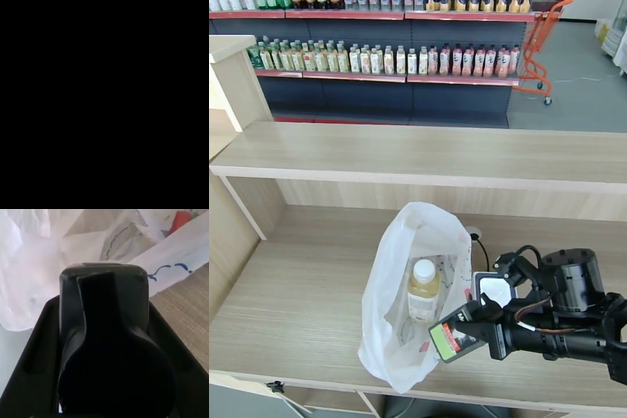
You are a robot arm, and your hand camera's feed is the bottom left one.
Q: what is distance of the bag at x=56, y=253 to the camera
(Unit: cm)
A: Roughly 24.7 cm.
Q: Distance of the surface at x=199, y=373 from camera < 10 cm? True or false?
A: true
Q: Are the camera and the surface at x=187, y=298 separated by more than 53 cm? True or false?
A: false
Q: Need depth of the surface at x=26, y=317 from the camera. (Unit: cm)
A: 22.0 cm.
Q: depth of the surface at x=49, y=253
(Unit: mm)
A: Roughly 236 mm from the viewpoint.
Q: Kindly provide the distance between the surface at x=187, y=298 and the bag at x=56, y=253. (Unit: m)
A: It comes to 0.147 m.
